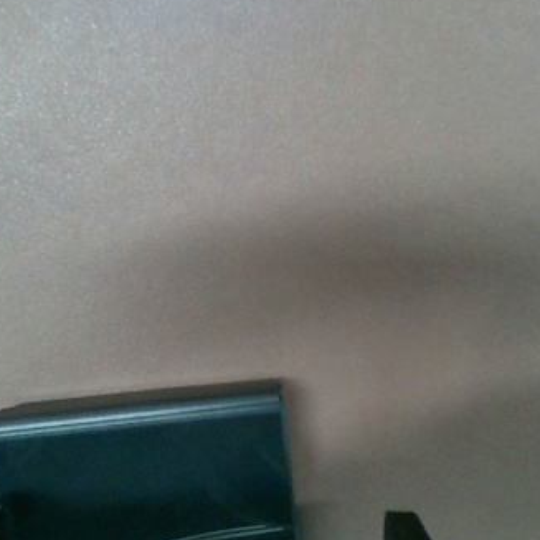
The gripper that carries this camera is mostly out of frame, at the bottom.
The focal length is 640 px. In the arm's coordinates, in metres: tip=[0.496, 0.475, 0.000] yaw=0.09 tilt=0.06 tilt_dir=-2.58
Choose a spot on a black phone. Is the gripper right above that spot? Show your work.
Black phone: at (149, 509)
Going straight down, the gripper lands at: (201, 527)
Offset right in the image ≈ -0.011 m
Offset up in the image ≈ 0.011 m
Image right, in the arm's axes = (cos(yaw), sin(yaw)) = (cos(0.09), sin(0.09)) = (0.996, 0.090)
Image up, in the arm's axes = (-sin(yaw), cos(yaw)) = (-0.090, 0.996)
Move = offset right · image right + offset up · image up = -0.011 · (0.996, 0.090) + 0.011 · (-0.090, 0.996) = (-0.012, 0.010) m
New position = tip + move = (0.496, 0.475) + (-0.012, 0.010) = (0.484, 0.485) m
Distance to move = √((-0.012)² + 0.010²) = 0.016 m
Lined up (within 0.02 m)? 0.016 < 0.02, so yes
